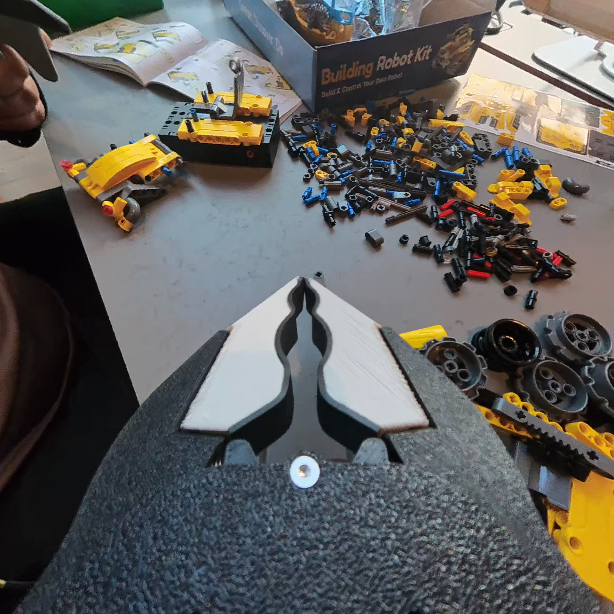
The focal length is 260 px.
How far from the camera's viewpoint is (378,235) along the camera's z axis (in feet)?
0.692

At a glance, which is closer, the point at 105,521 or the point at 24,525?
the point at 105,521

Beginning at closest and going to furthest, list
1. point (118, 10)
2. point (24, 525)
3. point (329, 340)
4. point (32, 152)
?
point (329, 340)
point (24, 525)
point (118, 10)
point (32, 152)

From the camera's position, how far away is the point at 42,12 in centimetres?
19.2

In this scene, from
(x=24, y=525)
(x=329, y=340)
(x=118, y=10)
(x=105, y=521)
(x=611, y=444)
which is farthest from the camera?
(x=118, y=10)

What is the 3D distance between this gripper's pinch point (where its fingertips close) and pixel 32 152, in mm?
1961

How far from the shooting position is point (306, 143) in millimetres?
269

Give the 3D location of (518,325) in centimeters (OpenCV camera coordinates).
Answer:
(13.5, 1.2, 16.4)

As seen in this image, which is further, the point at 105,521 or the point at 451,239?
the point at 451,239

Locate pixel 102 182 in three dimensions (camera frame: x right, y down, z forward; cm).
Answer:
(-16.6, -10.0, 20.8)

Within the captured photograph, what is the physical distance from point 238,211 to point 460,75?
1.176ft

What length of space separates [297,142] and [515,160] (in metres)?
0.226

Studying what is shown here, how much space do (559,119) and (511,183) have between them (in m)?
0.162

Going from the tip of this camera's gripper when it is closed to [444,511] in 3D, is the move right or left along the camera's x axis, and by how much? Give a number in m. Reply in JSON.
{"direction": "right", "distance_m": 0.025}

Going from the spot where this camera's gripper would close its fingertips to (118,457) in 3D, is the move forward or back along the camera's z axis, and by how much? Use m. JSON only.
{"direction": "back", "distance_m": 0.095}

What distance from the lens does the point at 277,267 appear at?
0.670 feet

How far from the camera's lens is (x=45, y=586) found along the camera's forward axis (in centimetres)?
4.1

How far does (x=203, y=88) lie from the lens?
0.306 meters

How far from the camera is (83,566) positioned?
4.1cm

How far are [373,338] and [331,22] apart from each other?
43.9 centimetres

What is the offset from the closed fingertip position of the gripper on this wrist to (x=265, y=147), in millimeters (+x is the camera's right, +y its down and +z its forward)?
(-38, -133, 85)

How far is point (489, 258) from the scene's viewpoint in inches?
8.15

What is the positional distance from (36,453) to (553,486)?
1.195 feet

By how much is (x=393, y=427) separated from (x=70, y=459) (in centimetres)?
28.4

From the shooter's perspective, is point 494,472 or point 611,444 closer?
point 494,472

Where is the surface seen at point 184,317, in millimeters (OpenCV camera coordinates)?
(-87, 8, 183)

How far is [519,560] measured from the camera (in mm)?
41
